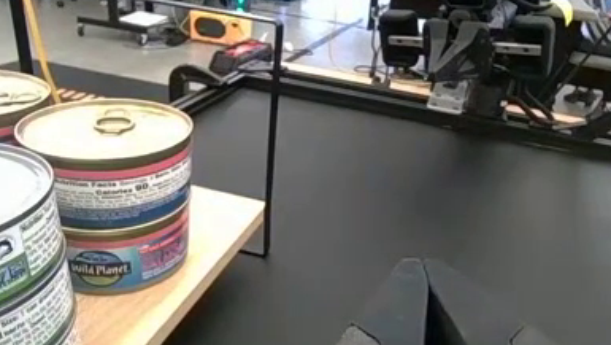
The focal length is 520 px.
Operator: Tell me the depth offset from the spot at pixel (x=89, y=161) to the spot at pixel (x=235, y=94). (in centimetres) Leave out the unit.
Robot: 50.8
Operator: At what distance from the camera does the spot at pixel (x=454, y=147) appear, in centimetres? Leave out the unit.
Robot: 65.4
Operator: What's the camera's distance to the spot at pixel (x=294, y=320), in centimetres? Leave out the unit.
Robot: 34.5
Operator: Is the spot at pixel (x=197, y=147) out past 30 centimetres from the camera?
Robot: yes
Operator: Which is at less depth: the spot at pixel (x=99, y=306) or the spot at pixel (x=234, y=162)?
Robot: spot at pixel (x=99, y=306)
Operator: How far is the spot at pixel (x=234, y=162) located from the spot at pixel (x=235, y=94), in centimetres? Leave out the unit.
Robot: 22.9
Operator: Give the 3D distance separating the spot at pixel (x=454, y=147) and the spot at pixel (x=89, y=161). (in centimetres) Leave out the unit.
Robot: 49.7
